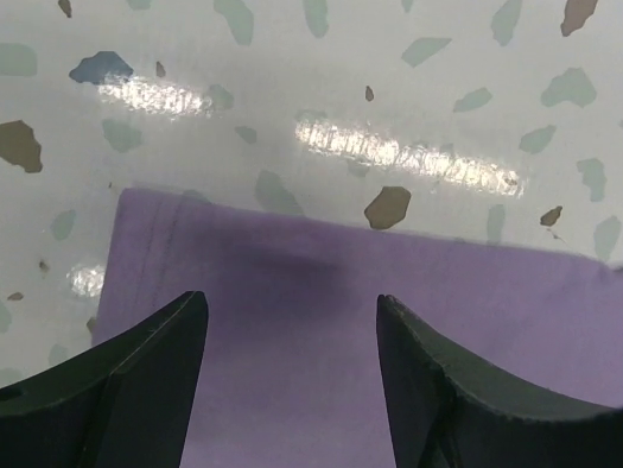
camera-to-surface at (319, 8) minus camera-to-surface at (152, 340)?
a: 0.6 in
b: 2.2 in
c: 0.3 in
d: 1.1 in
b: 2.2 in
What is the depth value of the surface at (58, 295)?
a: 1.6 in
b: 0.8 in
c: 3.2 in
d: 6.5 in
d: 6.5 in
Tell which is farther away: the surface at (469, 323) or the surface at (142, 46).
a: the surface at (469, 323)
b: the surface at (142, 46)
a: the surface at (469, 323)
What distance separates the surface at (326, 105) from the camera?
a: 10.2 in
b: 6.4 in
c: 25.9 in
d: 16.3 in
b: 6.4 in
